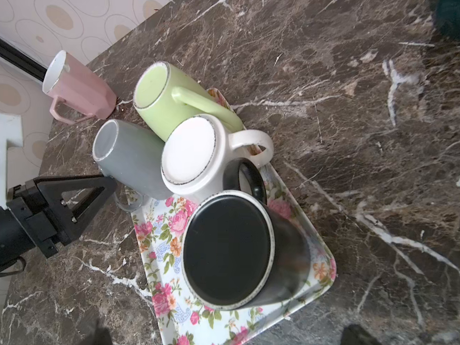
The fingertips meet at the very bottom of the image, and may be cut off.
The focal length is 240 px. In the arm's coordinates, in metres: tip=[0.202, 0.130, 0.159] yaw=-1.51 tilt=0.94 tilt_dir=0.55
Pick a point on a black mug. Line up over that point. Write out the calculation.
Black mug: at (227, 251)
Spot straight below the gripper: (316, 310)
Offset right in the picture ≈ -0.033 m
Offset up in the picture ≈ 0.041 m
Picture right, in the arm's axes = (cos(yaw), sin(yaw)) = (cos(-1.51), sin(-1.51)) = (0.061, -0.998)
Picture up, in the arm's axes = (-sin(yaw), cos(yaw)) = (0.998, 0.061)
Move = offset right × picture right + offset up × picture up = -0.033 × (0.061, -0.998) + 0.041 × (0.998, 0.061) = (0.039, 0.035) m
Goal = tip + move = (0.202, 0.130) + (0.039, 0.035) = (0.241, 0.165) m
Distance to move = √(0.039² + 0.035²) = 0.052 m
Lined up already (within 0.02 m)? 0.052 ≥ 0.02, so no
